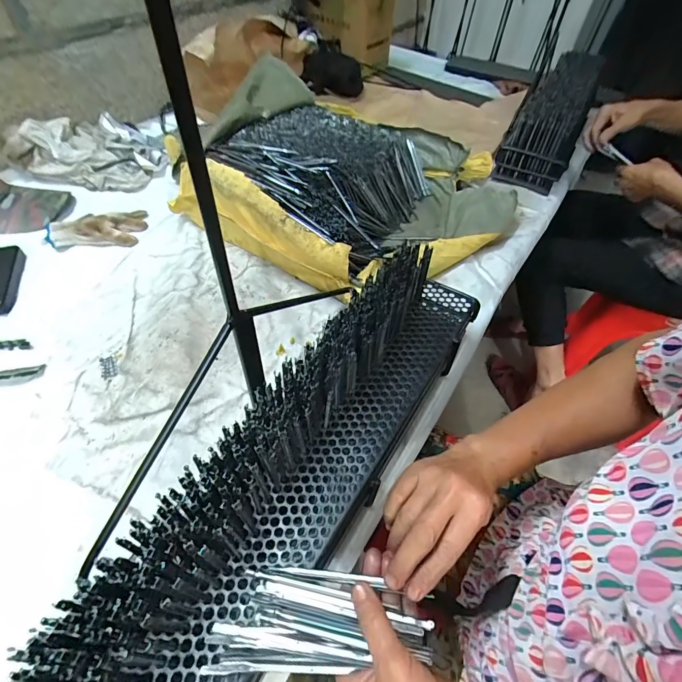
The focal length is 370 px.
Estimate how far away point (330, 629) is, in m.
0.274
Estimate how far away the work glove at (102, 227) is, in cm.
72.1
